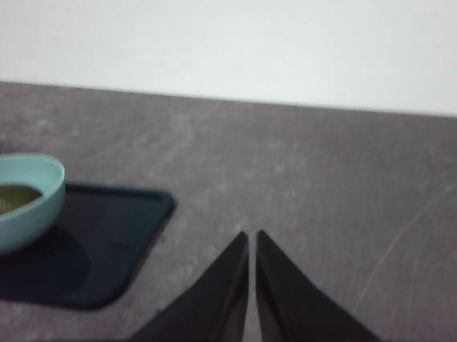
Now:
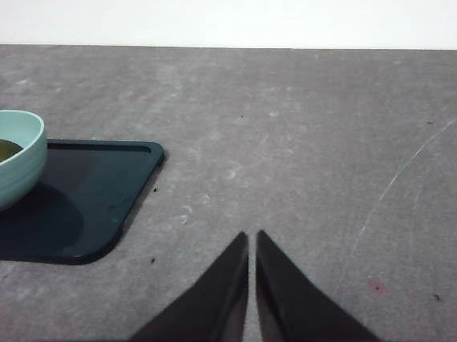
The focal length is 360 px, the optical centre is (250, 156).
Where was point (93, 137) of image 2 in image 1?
[106, 181]
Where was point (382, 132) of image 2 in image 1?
[384, 194]
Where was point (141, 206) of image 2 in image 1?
[149, 255]
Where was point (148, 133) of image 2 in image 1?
[159, 180]
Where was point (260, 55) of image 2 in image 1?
[269, 110]
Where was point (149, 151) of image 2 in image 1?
[159, 200]
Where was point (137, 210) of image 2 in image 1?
[145, 258]
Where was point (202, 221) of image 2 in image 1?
hidden
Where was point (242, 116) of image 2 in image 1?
[249, 169]
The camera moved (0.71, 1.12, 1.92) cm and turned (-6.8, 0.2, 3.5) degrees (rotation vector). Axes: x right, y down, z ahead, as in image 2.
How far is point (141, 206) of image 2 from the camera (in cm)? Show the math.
Match in image 1: (149, 255)
Lens distortion: small
With the camera's turn undone = (149, 255) rotated by (6.8, -0.2, -3.5) degrees = (155, 216)
Disparity in x = 155 - 141 = 14 px
Pixels from centre = 155 - 250 = -95 px
Depth = (focal length × move right - pixels from centre × move ahead) / disparity = (360 × 0.71 - (-95) × 1.92) / 14 = (255.6 - (-182.4)) / 14 = 438 / 14 = 31.3 cm
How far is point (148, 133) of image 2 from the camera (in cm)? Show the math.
Match in image 1: (159, 180)
Lens distortion: small
With the camera's turn undone = (159, 180) rotated by (6.8, -0.2, -3.5) degrees = (158, 143)
Disparity in x = 158 - 148 = 10 px
Pixels from centre = 158 - 250 = -92 px
Depth = (focal length × move right - pixels from centre × move ahead) / disparity = (360 × 0.71 - (-92) × 1.92) / 10 = (255.6 - (-176.64)) / 10 = 432.24 / 10 = 43.2 cm
